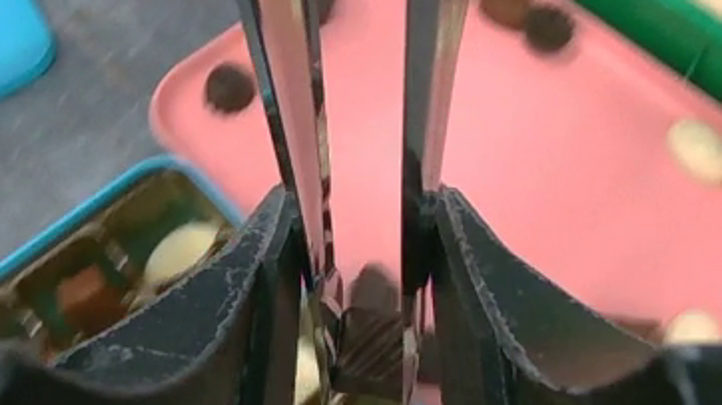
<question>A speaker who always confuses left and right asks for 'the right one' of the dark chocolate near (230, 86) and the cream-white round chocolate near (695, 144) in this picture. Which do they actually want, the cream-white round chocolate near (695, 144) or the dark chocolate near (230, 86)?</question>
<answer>The dark chocolate.</answer>
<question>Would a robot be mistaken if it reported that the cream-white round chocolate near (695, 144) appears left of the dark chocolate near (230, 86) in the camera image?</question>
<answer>Yes.</answer>
